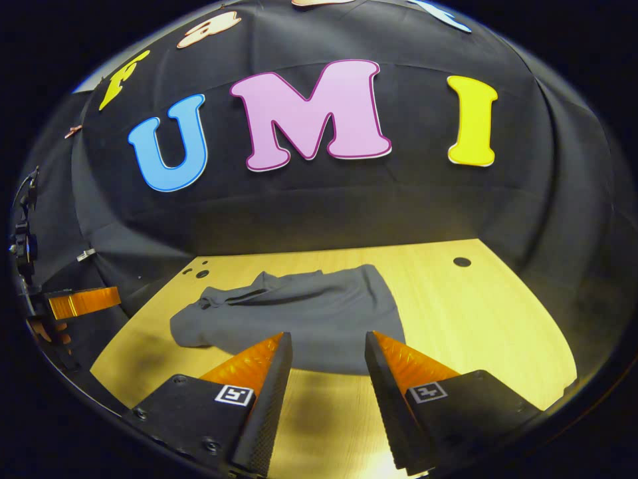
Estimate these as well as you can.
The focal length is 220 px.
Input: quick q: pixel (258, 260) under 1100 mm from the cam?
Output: yes
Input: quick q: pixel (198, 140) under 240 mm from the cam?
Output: no
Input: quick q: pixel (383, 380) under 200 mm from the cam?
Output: yes
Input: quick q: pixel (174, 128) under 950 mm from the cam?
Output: yes
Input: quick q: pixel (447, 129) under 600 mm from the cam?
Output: yes
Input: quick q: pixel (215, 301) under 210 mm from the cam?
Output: no
